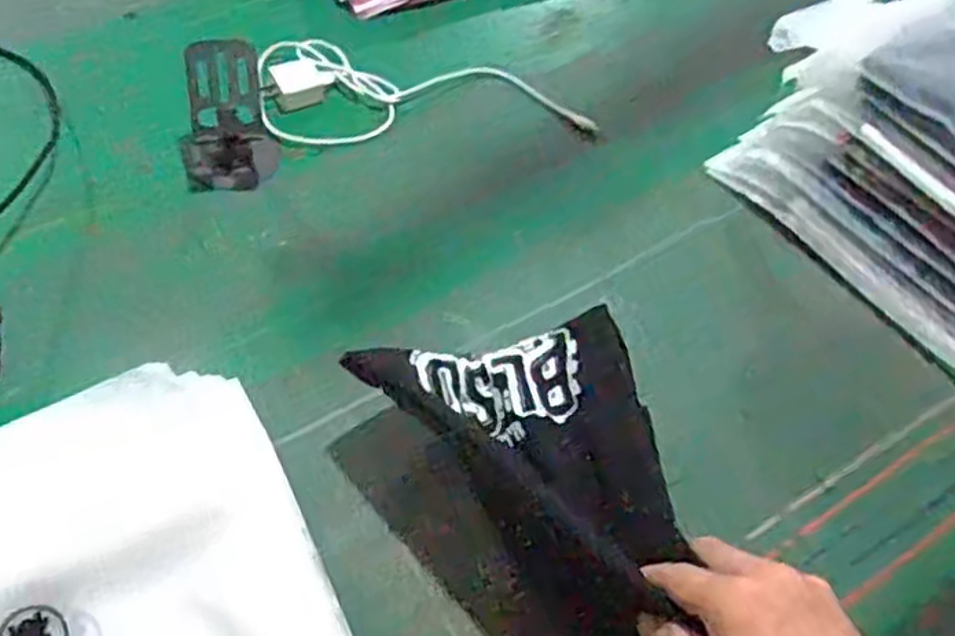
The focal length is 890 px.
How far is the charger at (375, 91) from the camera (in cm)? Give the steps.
Edge pixels: (262, 122), (598, 125)
Real size ≈ 31.4 cm
Apparent size = √((598 − 262)² + (125 − 122)²) = 336 px
Depth = focal length × real size / apparent size = 890 × 31.4 / 336 = 83.2 cm
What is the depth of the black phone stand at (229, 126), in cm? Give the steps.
Edge pixels: (233, 38), (232, 191)
Real size ≈ 13.1 cm
Apparent size = √((233 − 232)² + (191 − 38)²) = 153 px
Depth = focal length × real size / apparent size = 890 × 13.1 / 153 = 76.2 cm
